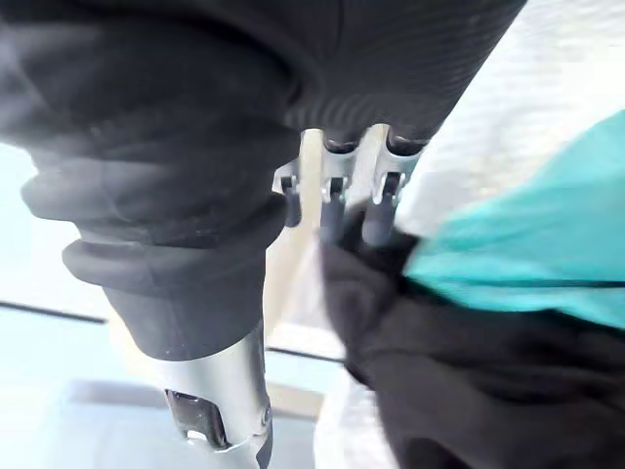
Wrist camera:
<question>How distant is the point at <147, 277> from the point at <340, 172>? In mm, please. No need to be exact.</question>
<answer>111 millimeters</answer>
<question>Could you check if the point at <340, 172> is closer to the camera than 110 millimeters? True or false?</question>
<answer>false</answer>
<question>How far back from the lens is the point at <568, 237>? In mm, please. No need to be exact.</question>
<answer>180 millimeters</answer>
<question>Could you work out the distance between the point at <120, 21> and the point at <568, 237>? In mm, please. No need to be exact.</question>
<answer>235 millimeters</answer>
<question>I need the actual distance from the point at <256, 276> to the point at <128, 284>, not the on-screen one. In mm, please. No need to be exact.</question>
<answer>28 millimeters</answer>
